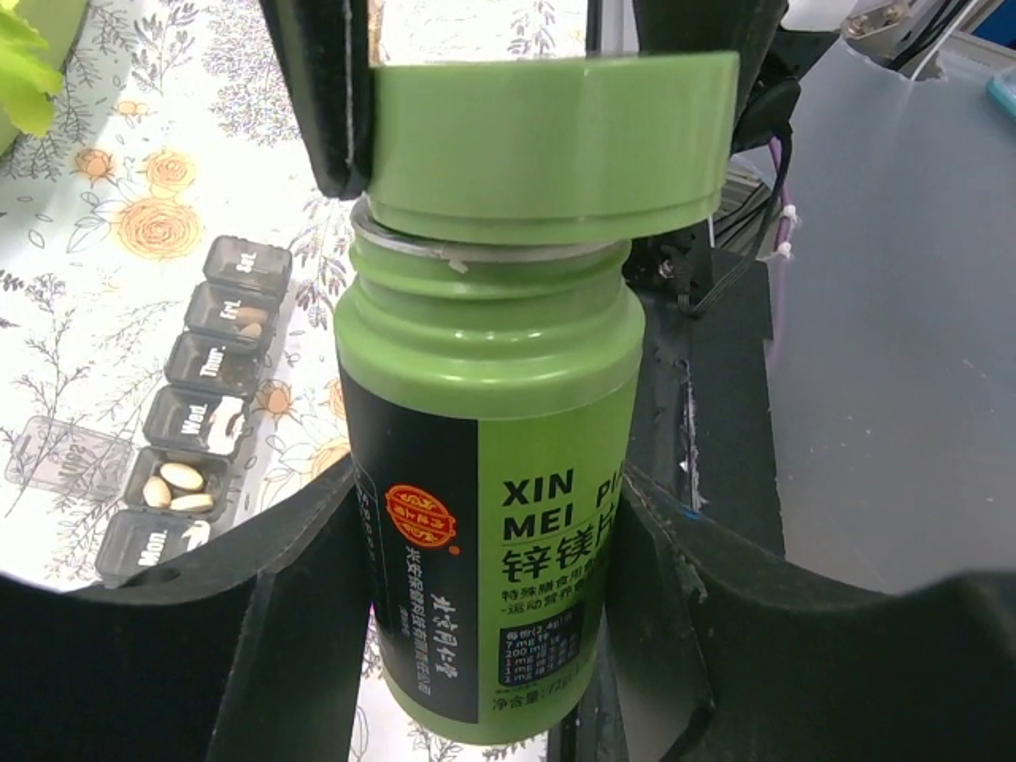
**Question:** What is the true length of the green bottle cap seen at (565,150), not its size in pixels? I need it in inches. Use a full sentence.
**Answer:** The length of the green bottle cap seen at (565,150) is about 1.7 in.

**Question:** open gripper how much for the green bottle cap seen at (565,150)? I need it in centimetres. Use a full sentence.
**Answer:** The width of the green bottle cap seen at (565,150) is 1.8 cm.

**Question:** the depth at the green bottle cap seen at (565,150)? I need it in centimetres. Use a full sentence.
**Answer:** The camera is separated from the green bottle cap seen at (565,150) by 6.5 cm.

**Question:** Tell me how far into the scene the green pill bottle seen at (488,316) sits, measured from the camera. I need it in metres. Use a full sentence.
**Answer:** The camera is separated from the green pill bottle seen at (488,316) by 0.078 m.

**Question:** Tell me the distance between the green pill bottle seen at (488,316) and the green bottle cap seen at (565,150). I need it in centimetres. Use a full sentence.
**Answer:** Between the green pill bottle seen at (488,316) and the green bottle cap seen at (565,150), the distance is 2.2 cm.

